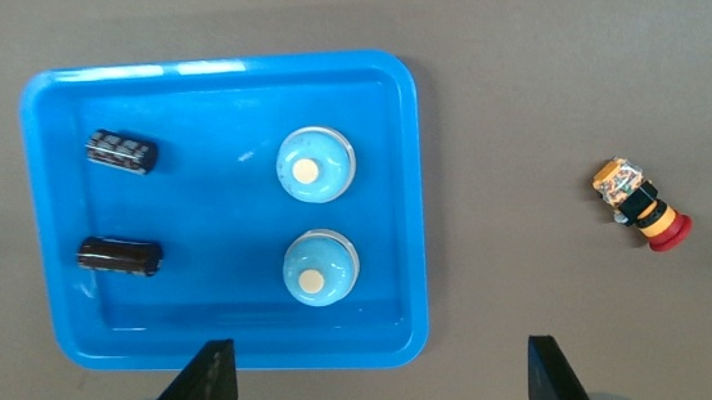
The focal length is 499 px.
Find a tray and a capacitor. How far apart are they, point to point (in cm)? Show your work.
Tray: pixel (414, 176), depth ~ 39.4 cm
Capacitor: pixel (119, 255), depth ~ 42.4 cm
Difference across the image ~ 26.2 cm
Depth difference = 42.4 - 39.4 = 3.0 cm
Total distance = sqrt(difference across the image**2 + depth difference**2) = sqrt(26.2**2 + 3.0**2) = 26.4 cm
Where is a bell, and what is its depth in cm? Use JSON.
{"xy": [316, 166], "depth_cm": 38.5}
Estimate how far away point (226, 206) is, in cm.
43.9
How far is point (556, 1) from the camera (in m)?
0.398
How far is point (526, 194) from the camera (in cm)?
42.1
